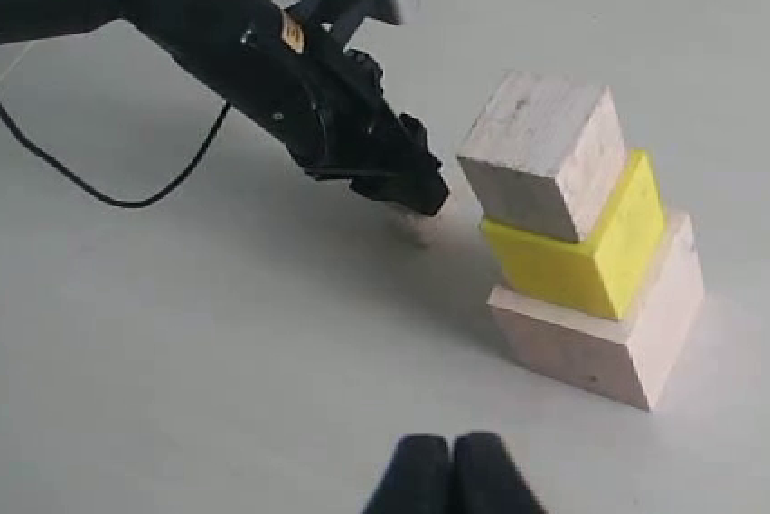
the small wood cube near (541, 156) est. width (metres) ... 0.069
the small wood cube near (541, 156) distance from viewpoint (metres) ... 0.358
